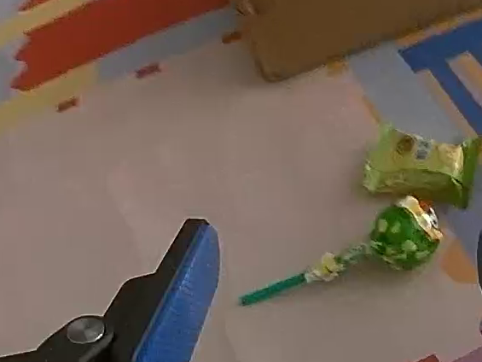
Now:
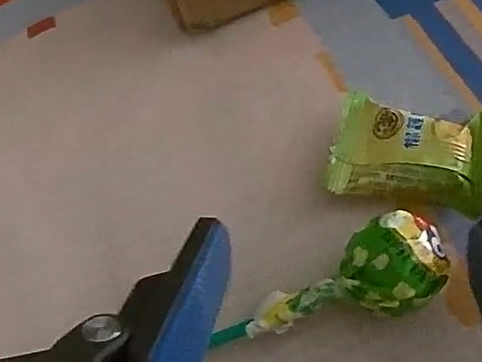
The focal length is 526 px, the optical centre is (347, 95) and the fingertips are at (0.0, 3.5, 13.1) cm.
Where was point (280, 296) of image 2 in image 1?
[329, 255]
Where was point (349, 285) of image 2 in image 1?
[375, 245]
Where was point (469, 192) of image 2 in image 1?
[460, 191]
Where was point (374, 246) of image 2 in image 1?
[392, 219]
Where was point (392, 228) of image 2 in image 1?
[404, 207]
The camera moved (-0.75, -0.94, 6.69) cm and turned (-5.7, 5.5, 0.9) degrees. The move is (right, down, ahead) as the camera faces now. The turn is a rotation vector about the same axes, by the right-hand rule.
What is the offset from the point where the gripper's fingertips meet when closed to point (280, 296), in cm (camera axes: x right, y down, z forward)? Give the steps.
Same point in image 1: (329, 255)
Lens distortion: large, but it has little effect on this depth
With the camera's turn undone = (329, 255) rotated by (5.7, -5.5, -0.9) degrees = (281, 201)
Parallax in y = 201 − 296 = -95 px
Pixels from centre = 201 − 95 = 106 px
Depth = (focal length × move down − pixels from centre × move ahead) ÷ parallax = (526 × (-0.94) − 106 × 6.69) ÷ (-95) = (-494.44 − 709.14) ÷ (-95) = -1203.58 ÷ (-95) = 12.7 cm
Right of the camera ≈ -1.7 cm
Down from the camera ≈ 5.1 cm
Offset = (right, down, depth) − fingertips = (-1.7, 5.1, 12.7) − (0.0, 3.5, 13.1) = (-1.7, 1.6, -0.4) cm
Between the fingers? maybe
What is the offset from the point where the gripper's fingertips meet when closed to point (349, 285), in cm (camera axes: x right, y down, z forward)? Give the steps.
Same point in image 1: (375, 245)
Lens distortion: small
With the camera's turn undone = (375, 245) rotated by (5.7, -5.5, -0.9) degrees = (326, 190)
Parallax in y = 190 − 285 = -95 px
Pixels from centre = 190 − 95 = 95 px
Depth = (focal length × move down − pixels from centre × move ahead) ÷ parallax = (526 × (-0.94) − 95 × 6.69) ÷ (-95) = (-494.44 − 635.55) ÷ (-95) = -1129.99 ÷ (-95) = 11.9 cm
Right of the camera ≈ 0.0 cm
Down from the camera ≈ 4.5 cm
Offset = (right, down, depth) − fingertips = (0.0, 4.5, 11.9) − (0.0, 3.5, 13.1) = (0.0, 1.0, -1.2) cm
Between the fingers? yes
